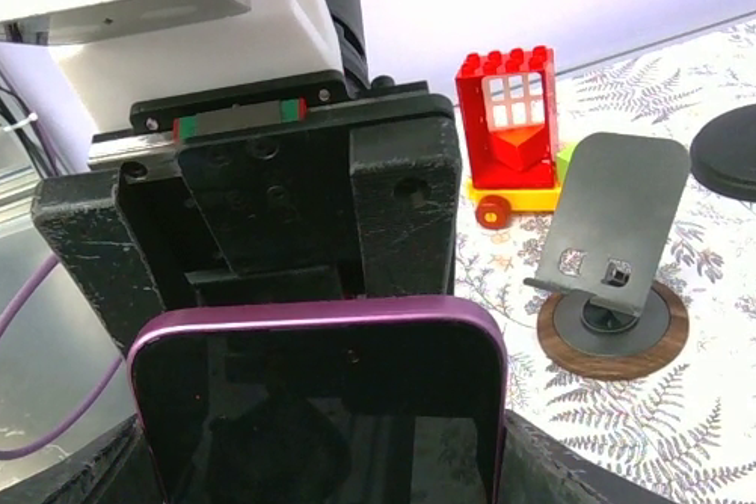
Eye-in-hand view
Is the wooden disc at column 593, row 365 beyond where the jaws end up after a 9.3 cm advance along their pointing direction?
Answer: Yes.
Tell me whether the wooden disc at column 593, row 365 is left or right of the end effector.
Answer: Right.
